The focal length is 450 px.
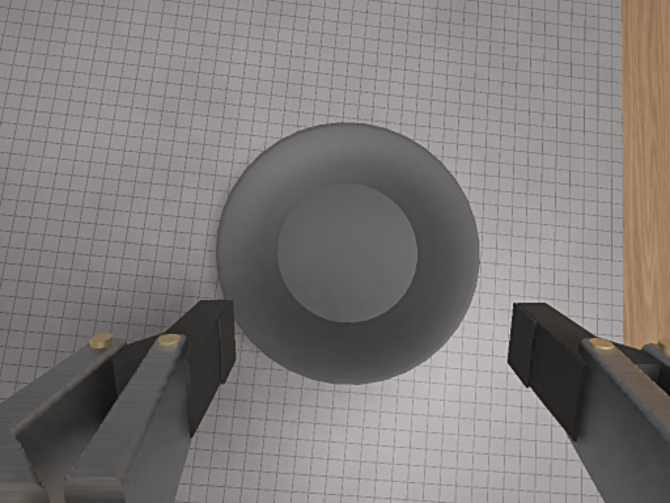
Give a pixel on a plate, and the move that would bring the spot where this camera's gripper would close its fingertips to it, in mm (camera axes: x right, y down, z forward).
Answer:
(348, 253), offset (-3, -23, 117)

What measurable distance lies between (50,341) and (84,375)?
0.602ft

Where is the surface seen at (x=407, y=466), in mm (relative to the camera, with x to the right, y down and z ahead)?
(39, 115, 241)

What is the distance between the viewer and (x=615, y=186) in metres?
0.27

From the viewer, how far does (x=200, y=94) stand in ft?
0.86

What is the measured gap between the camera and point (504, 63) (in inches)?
10.99

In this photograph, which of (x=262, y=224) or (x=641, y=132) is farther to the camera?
(x=641, y=132)

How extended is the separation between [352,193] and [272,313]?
8.1 centimetres

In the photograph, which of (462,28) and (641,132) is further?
(641,132)

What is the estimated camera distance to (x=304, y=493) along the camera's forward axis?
236 mm

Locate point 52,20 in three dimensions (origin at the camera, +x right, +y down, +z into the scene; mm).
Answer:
(-165, -135, 264)

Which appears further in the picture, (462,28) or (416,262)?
(462,28)

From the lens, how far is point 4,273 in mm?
242

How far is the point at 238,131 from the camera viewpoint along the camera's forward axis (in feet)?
0.86

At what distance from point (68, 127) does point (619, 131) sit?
32.7 cm

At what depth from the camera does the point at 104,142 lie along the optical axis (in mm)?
256

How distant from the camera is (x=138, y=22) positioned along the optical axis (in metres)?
0.27

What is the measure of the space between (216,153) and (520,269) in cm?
18.7
